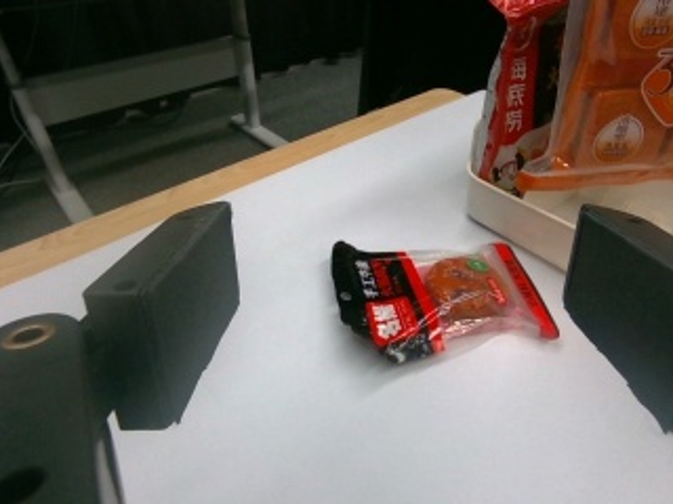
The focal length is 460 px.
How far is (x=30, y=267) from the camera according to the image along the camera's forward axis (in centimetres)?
39.1

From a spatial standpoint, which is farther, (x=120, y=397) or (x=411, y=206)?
(x=411, y=206)

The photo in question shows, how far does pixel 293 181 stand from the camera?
477mm

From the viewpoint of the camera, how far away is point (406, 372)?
0.975ft

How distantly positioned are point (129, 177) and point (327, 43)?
1.429 m

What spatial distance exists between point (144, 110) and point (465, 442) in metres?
2.201

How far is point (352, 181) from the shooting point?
47.8 cm

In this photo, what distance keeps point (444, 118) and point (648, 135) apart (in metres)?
0.312

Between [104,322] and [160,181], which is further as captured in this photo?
[160,181]

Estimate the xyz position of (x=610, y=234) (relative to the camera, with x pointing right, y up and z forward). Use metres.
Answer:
(0.047, 0.003, 0.073)

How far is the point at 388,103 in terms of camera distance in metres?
1.618

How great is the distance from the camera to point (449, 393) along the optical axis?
28.4 centimetres

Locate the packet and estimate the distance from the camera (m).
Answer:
(434, 301), 0.318 m

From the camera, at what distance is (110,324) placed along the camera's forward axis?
70mm

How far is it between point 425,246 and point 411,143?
19.4 cm

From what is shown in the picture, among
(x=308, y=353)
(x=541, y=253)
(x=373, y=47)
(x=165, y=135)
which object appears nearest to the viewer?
(x=308, y=353)

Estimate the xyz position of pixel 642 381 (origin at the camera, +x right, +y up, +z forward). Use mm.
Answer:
(55, -23, 77)

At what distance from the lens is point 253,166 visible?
0.526 meters
